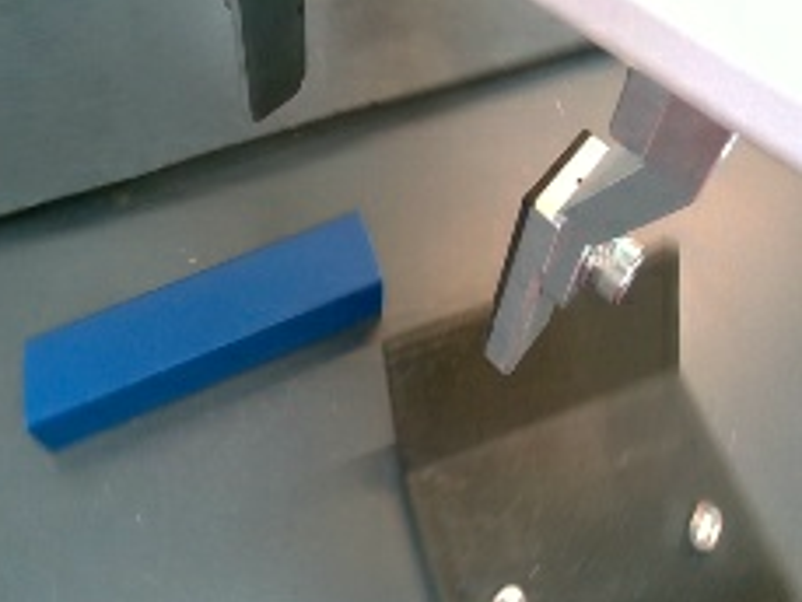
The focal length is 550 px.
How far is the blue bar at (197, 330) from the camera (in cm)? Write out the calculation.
Actual size ≈ 14.6 cm
Edge pixels: (26, 401), (372, 258)
Size in pixels = √((372 − 26)² + (401 − 258)²) = 374 px
Distance = focal length × actual size / size in pixels = 550 × 14.6 / 374 = 21.5 cm
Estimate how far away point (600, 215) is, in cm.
10.5
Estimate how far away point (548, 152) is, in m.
0.285
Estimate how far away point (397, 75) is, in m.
0.290
